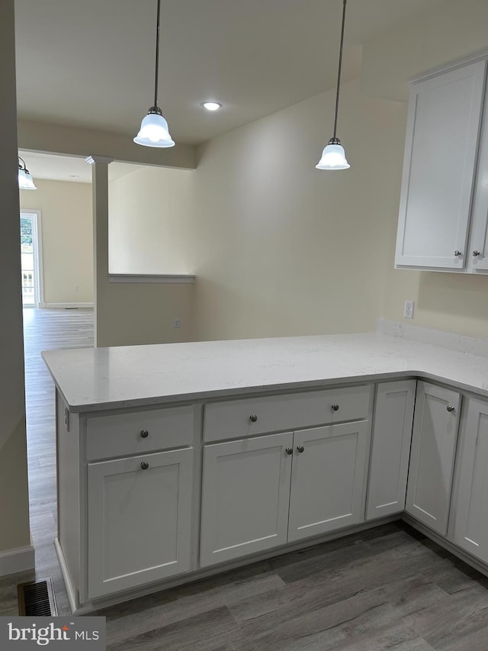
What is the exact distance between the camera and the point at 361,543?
7.66 feet

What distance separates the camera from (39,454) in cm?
317

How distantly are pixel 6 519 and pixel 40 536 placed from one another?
0.35 metres

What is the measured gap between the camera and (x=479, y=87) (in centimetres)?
222

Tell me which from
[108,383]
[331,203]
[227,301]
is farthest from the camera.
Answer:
[227,301]

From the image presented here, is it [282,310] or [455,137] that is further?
[282,310]

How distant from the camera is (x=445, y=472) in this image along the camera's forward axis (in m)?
2.16

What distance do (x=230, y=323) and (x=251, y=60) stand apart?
2676 mm

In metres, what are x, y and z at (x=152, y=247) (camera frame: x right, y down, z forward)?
(-1.37, -1.17, 7.41)

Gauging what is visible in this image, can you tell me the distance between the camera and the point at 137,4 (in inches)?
101

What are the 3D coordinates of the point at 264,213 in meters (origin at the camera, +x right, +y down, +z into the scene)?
(0.19, -1.03, 4.53)

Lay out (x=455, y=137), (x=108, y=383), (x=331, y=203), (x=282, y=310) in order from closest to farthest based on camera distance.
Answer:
(x=108, y=383)
(x=455, y=137)
(x=331, y=203)
(x=282, y=310)

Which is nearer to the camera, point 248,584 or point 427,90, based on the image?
point 248,584

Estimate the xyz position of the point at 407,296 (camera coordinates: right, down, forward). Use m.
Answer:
(1.01, -0.18, 3.04)

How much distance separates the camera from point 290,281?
4.20m

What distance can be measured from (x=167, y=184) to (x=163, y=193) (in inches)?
8.1

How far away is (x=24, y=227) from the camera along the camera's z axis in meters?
10.4

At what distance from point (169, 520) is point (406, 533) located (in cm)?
129

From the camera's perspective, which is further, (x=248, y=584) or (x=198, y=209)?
(x=198, y=209)

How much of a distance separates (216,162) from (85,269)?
641cm

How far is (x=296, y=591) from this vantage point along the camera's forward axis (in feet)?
6.52

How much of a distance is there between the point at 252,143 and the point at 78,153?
6.45 ft

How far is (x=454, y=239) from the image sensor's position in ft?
7.88
